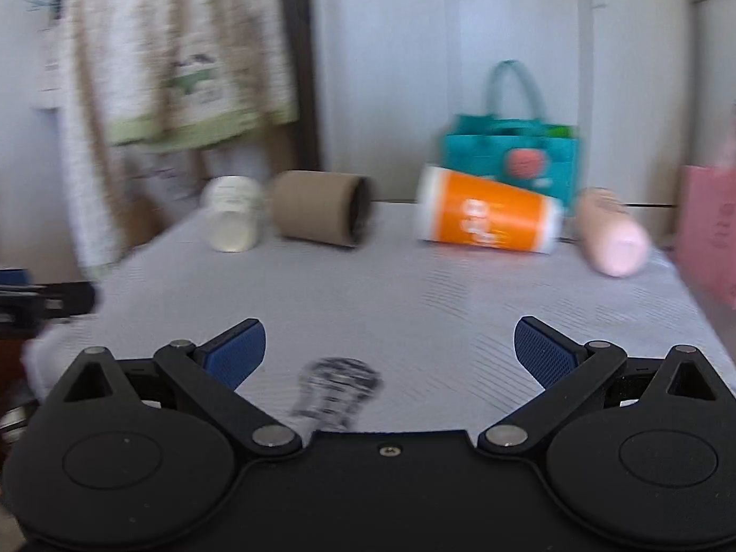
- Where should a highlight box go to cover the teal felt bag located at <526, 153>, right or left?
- Right.
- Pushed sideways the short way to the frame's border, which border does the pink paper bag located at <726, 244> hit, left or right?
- Right.
